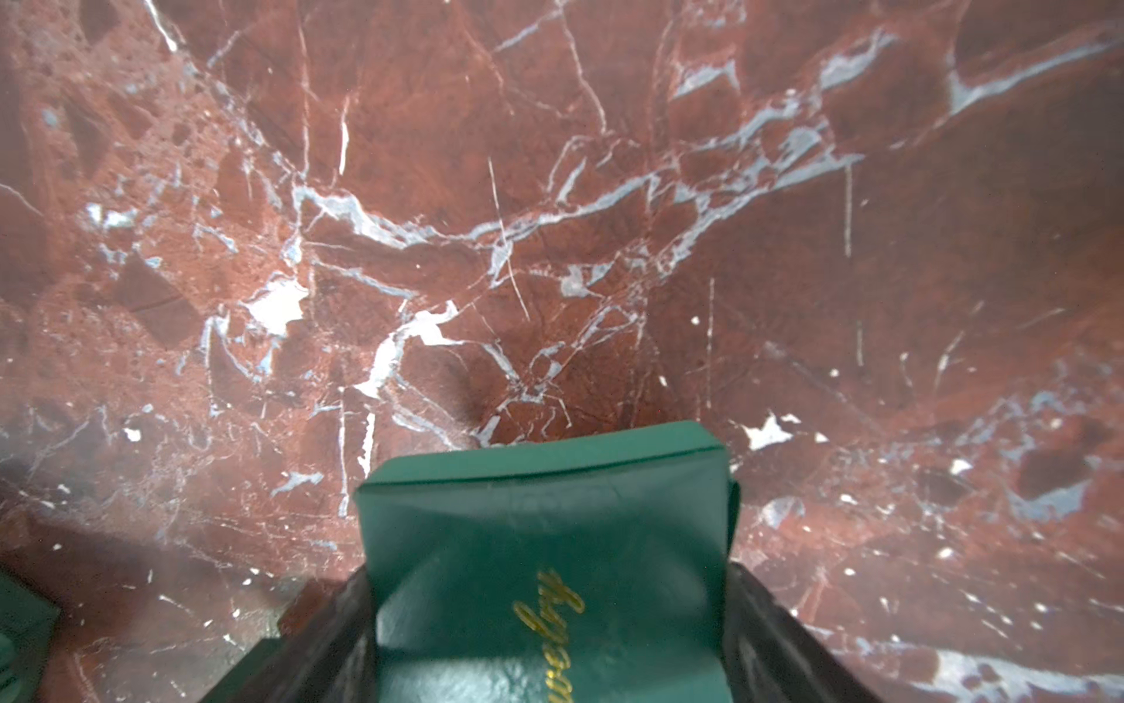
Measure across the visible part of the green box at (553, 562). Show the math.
True span ~ 7.7 cm
Opposite edges: (366, 562), (725, 562)
Span in pixels = 725 - 366 = 359 px
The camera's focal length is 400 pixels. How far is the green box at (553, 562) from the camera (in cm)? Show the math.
Depth = focal length * true span / span in pixels = 400 * 7.7 / 359 = 8.6 cm
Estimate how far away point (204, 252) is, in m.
0.131
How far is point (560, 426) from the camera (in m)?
0.124
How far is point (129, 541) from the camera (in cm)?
15.4
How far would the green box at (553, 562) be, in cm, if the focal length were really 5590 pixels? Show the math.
Depth = focal length * true span / span in pixels = 5590 * 7.7 / 359 = 119.9 cm
